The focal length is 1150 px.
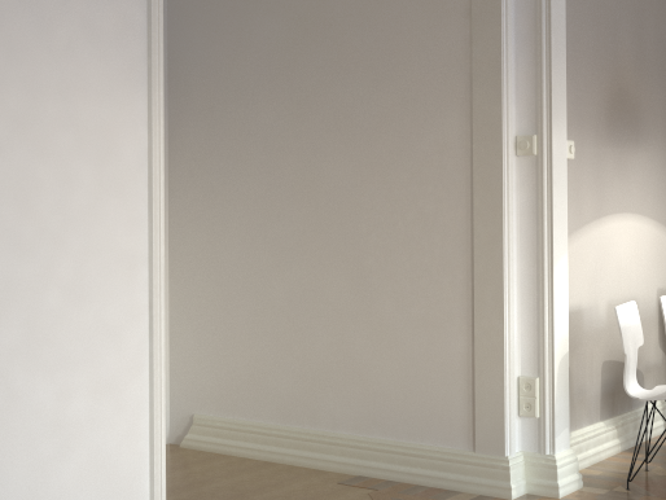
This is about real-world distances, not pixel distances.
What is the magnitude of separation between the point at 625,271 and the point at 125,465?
137 inches

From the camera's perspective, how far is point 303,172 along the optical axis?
5.49m

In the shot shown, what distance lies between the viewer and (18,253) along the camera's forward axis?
2837 mm

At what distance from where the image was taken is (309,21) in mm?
5437

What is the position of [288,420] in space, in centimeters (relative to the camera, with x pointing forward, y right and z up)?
(559, -22, -82)

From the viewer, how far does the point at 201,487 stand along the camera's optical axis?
5.11m

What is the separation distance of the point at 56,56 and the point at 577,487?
3.11 metres

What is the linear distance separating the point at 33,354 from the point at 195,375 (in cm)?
309

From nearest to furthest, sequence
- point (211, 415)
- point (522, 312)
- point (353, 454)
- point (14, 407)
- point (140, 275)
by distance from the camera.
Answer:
point (14, 407)
point (140, 275)
point (522, 312)
point (353, 454)
point (211, 415)

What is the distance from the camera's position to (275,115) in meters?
5.58

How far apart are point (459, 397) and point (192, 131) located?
1.99 metres

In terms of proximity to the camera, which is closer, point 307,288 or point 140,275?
point 140,275

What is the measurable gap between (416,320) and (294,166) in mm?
985

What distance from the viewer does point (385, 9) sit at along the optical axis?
5.17 meters

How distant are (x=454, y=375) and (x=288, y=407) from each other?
955mm

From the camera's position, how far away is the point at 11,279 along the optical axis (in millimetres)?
2821

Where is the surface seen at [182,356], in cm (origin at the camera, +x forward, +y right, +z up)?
(600, -78, -55)

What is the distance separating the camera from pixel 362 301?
17.4 feet

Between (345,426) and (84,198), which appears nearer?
(84,198)

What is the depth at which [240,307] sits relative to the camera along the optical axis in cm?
575

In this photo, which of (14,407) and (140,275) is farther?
(140,275)

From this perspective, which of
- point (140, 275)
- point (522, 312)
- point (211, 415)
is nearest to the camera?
point (140, 275)

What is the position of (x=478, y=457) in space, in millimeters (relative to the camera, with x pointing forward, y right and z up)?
(4945, 622, -886)
